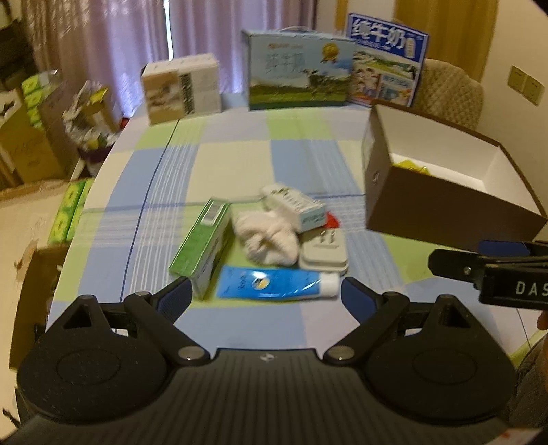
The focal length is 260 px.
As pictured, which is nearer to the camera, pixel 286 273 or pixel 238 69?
pixel 286 273

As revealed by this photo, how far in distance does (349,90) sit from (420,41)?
0.268 m

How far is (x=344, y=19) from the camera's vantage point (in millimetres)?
794

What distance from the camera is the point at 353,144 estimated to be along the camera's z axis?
51.9 cm

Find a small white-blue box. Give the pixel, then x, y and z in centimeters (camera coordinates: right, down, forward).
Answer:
(296, 204), at (3.5, -1.7, 30.5)

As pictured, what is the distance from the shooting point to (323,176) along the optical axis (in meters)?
0.441

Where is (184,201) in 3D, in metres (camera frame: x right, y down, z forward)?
(-0.131, -0.027, 0.389)

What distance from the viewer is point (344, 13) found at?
0.775m

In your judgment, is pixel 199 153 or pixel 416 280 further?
pixel 199 153

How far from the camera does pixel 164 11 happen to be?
0.978 metres

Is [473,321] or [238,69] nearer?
[473,321]

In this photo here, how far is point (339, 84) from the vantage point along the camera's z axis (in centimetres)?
59.6

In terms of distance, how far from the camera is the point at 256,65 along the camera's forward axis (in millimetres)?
514

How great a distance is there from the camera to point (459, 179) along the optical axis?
461 millimetres

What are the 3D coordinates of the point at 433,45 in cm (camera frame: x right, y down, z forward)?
(55.8, -58.2, 57.5)

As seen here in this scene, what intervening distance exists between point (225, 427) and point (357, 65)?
2.530 feet

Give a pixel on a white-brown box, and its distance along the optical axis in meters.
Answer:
(180, 87), 0.507 meters

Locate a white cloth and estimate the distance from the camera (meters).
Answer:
[265, 236], 0.291 meters

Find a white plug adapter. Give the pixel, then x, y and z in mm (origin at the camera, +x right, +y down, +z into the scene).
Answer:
(324, 250), at (68, 38, 302)

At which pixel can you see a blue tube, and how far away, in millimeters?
(274, 282), 290 millimeters

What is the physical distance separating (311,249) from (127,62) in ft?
5.178

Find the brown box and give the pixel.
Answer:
[442,212]

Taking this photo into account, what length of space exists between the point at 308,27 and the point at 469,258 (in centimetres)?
152.0
